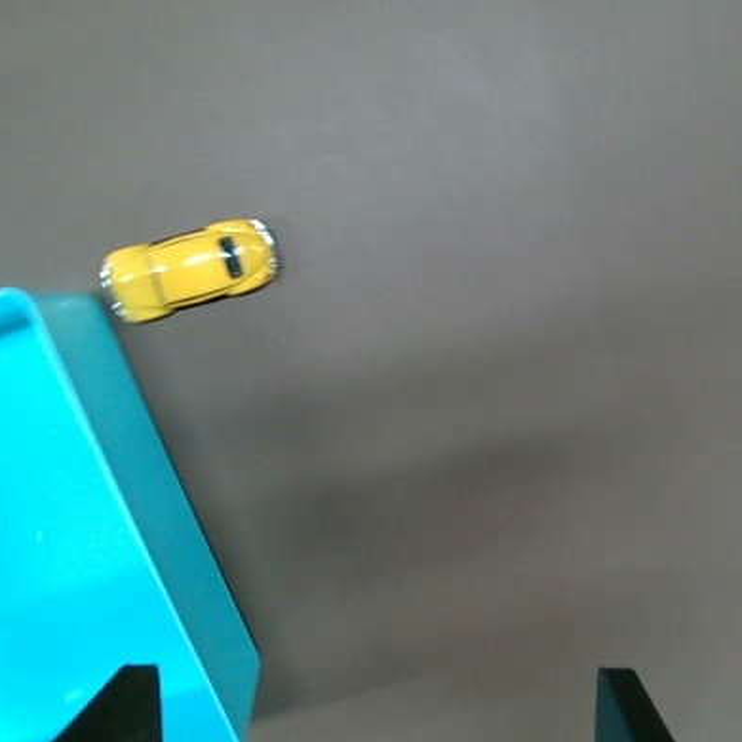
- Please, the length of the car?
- 0.111 meters
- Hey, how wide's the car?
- 0.044 meters
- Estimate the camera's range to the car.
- 0.467 meters
